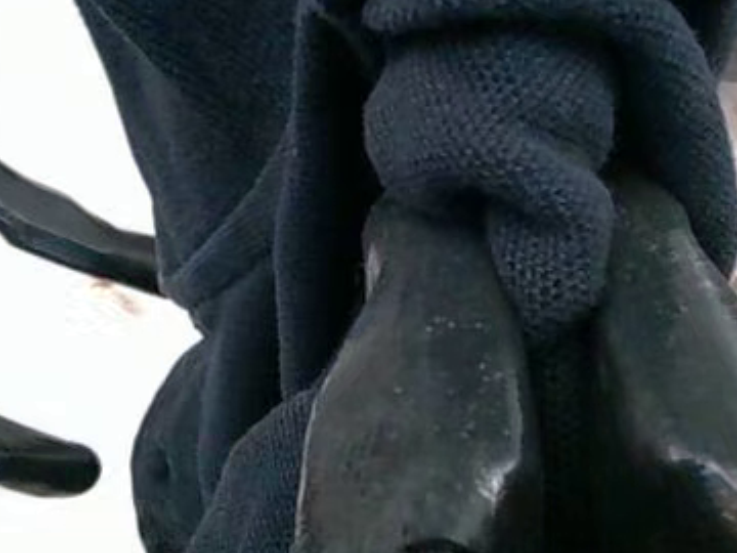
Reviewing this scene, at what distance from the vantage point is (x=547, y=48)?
0.07 metres

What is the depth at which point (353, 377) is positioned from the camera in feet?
0.20

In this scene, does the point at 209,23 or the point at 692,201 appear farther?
the point at 209,23

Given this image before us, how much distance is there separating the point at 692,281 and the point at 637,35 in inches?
0.83

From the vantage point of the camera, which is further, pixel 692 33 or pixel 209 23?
pixel 209 23

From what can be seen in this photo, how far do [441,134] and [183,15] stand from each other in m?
0.05

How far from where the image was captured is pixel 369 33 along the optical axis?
73 millimetres

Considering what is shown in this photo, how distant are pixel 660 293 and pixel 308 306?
0.05m

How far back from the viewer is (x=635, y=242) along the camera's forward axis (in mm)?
67

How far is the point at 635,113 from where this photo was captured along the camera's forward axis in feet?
0.24

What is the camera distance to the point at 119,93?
130 millimetres

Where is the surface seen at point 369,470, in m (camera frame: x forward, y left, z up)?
(0.057, 0.000, -0.013)

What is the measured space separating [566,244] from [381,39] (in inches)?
1.01

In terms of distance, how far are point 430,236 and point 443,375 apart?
1.4 centimetres

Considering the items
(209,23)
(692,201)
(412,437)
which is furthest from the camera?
(209,23)

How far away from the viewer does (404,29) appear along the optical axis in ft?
0.22

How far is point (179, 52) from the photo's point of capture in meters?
0.11

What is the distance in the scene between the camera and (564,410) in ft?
0.21

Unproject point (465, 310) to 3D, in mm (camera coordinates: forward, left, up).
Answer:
(60, -7, -2)

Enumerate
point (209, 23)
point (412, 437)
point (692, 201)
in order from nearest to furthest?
point (412, 437) → point (692, 201) → point (209, 23)

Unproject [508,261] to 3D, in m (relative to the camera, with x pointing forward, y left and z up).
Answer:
(0.063, -0.011, 0.001)

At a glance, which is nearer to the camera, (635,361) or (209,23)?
(635,361)
